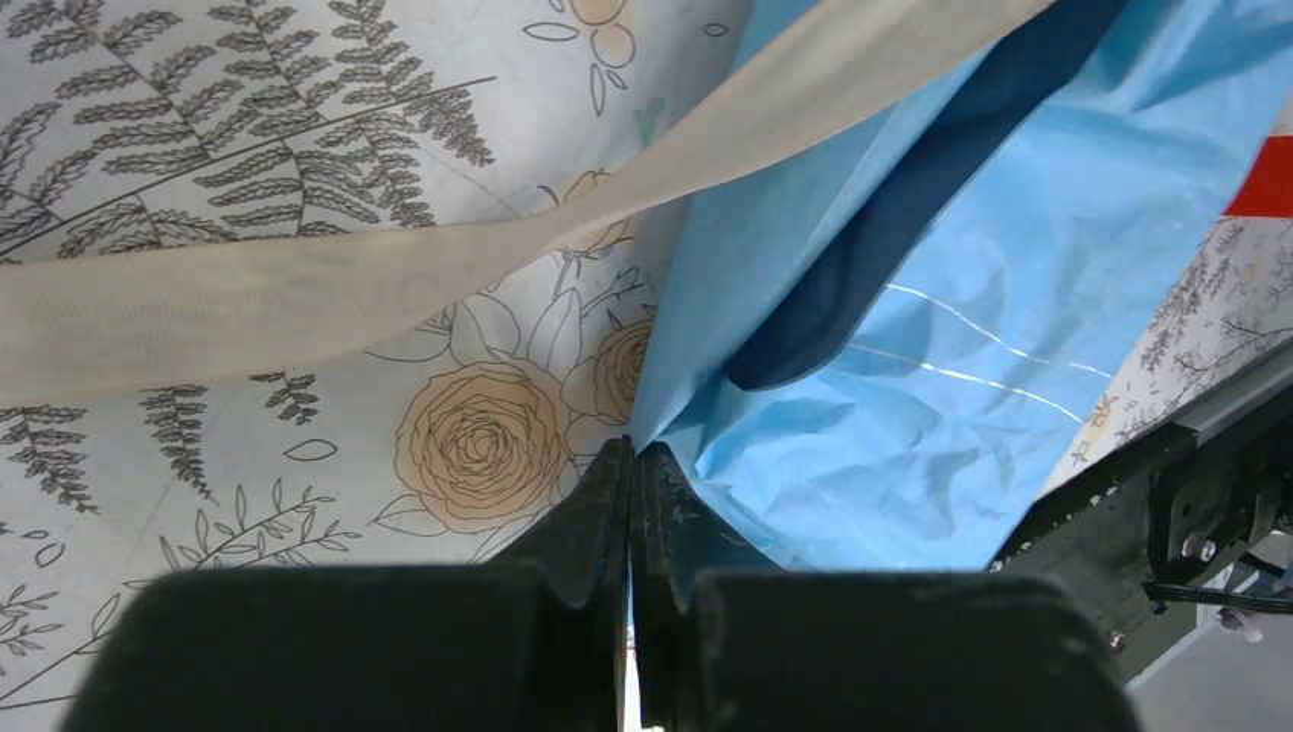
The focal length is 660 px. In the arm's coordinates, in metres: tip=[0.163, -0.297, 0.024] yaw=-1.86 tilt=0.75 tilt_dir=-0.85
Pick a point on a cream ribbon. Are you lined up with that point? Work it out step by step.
Cream ribbon: at (200, 313)
Spot straight below the gripper: (615, 436)
Offset right in the image ≈ -0.082 m
Offset up in the image ≈ 0.037 m
Image right, in the arm's axes = (cos(yaw), sin(yaw)) = (cos(-1.86), sin(-1.86)) = (-0.285, -0.958)
Image up, in the arm's axes = (-sin(yaw), cos(yaw)) = (0.958, -0.285)
Move = offset right × image right + offset up × image up = -0.082 × (-0.285, -0.958) + 0.037 × (0.958, -0.285) = (0.059, 0.068) m
New position = tip + move = (0.163, -0.297) + (0.059, 0.068) = (0.222, -0.229) m
Distance to move = √(0.059² + 0.068²) = 0.090 m
Lined up (within 0.02 m)? 0.090 ≥ 0.02, so no
